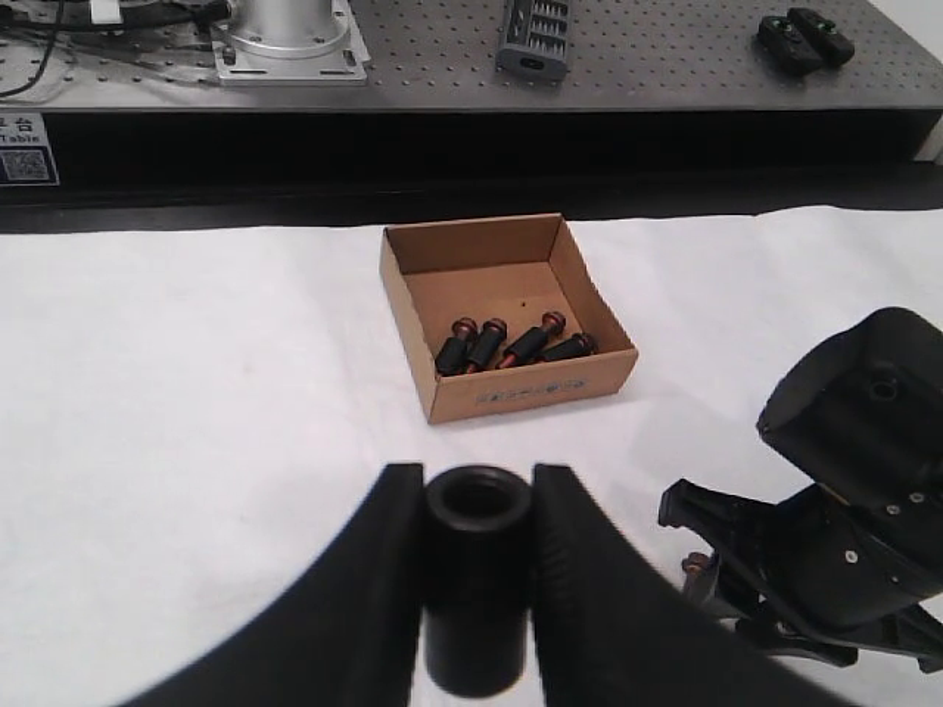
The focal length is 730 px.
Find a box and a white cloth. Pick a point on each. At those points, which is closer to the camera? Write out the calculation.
Box: pixel (512, 268), depth ≈ 61.1 cm
White cloth: pixel (208, 398), depth ≈ 48.2 cm
Compare the depths: 48.2 < 61.1
Closer: white cloth
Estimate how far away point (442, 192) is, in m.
0.689
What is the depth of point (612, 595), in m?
0.078
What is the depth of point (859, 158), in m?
0.885
